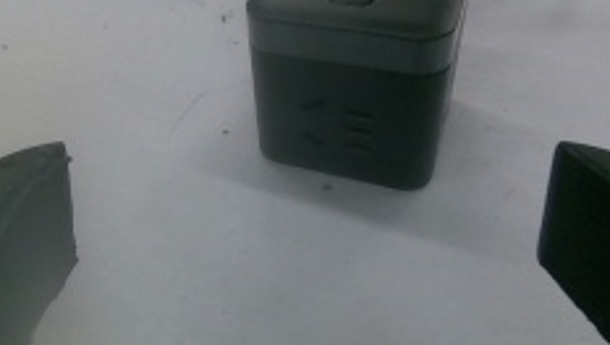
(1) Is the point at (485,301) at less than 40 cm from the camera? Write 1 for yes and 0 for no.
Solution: 1
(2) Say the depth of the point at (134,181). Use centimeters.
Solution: Measured from the camera, the point at (134,181) is 19.1 cm away.
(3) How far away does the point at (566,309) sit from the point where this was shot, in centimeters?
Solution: Seen from the camera, the point at (566,309) lies at a depth of 15.4 cm.
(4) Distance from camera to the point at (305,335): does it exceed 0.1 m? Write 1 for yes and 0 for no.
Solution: 1
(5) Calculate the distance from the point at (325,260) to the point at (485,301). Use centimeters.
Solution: The vector from the point at (325,260) to the point at (485,301) has a length of 4.3 cm.
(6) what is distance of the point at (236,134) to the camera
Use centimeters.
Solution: From the viewpoint of this photo, the point at (236,134) is 20.8 cm away.
